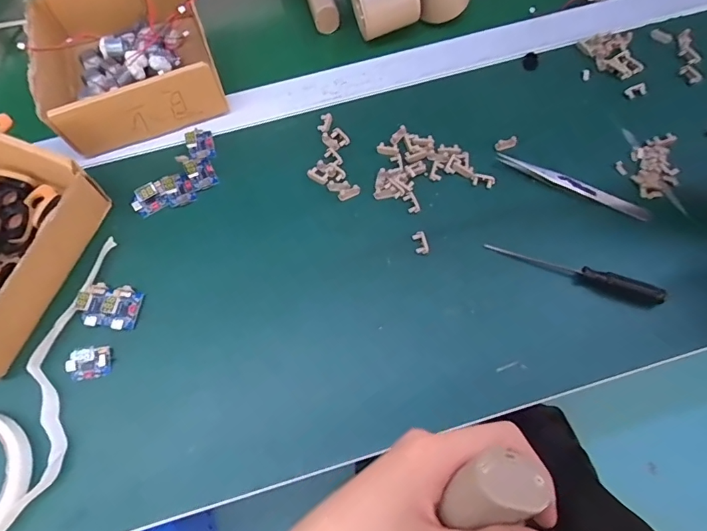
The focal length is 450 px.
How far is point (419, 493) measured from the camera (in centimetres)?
20.6

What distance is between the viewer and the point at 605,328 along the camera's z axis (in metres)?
0.334

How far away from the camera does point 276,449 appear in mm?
348

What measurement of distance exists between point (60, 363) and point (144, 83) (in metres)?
0.231

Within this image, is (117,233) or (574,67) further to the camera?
(574,67)

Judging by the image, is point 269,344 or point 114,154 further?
point 114,154

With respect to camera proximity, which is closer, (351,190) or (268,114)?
(351,190)

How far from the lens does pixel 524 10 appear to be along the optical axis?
0.455 metres

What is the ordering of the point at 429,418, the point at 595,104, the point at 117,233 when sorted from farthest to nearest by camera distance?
the point at 595,104, the point at 117,233, the point at 429,418

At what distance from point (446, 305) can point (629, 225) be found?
16.5cm

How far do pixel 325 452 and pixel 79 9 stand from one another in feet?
1.560

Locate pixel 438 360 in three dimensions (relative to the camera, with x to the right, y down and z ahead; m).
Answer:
(0.065, 0.072, 0.339)

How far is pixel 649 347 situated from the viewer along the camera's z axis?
32.5cm

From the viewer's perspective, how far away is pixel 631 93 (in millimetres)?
409

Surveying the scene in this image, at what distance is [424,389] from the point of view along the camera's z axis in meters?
0.341

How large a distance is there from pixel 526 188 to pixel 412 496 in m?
0.271

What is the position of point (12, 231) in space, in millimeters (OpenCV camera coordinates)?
(-275, -27, 359)

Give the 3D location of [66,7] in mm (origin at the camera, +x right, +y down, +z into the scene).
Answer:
(-278, -250, 432)

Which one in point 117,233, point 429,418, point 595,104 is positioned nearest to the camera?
point 429,418

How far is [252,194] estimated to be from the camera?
38.8 centimetres

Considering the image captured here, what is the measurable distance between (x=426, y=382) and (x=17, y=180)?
378mm

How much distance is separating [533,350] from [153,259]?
0.309 metres

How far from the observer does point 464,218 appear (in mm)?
376
